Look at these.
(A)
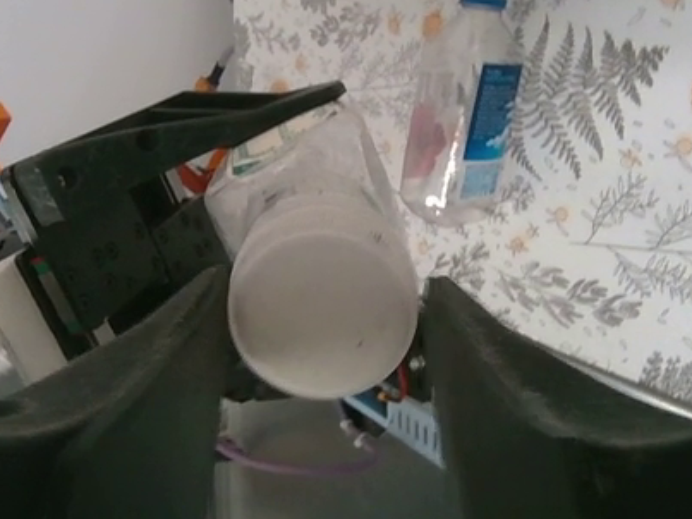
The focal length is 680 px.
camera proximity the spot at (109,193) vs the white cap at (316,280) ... the white cap at (316,280)
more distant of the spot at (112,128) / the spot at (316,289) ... the spot at (112,128)
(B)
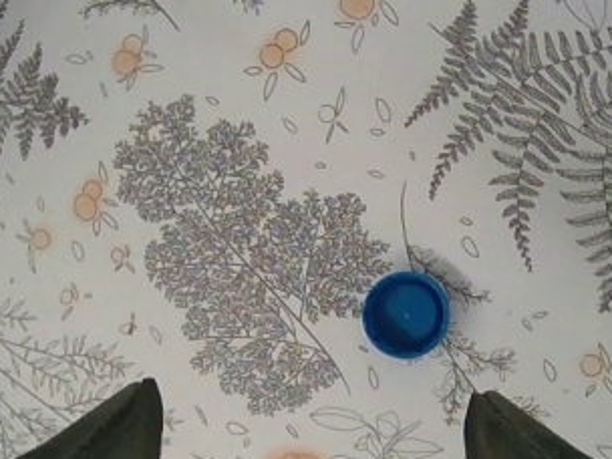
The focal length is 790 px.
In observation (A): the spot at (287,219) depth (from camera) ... 140 millimeters
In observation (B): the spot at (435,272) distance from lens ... 286 millimeters
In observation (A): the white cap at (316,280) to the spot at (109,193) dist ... 119 millimeters
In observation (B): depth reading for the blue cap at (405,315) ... 284 millimeters
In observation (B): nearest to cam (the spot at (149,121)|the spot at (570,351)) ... the spot at (570,351)
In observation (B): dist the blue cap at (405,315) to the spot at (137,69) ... 145 millimeters
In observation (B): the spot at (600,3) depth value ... 279 millimeters
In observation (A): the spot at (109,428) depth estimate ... 69 millimeters
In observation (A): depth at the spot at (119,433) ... 72 millimeters
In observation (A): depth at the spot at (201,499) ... 118 millimeters
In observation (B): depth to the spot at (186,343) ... 309 millimeters
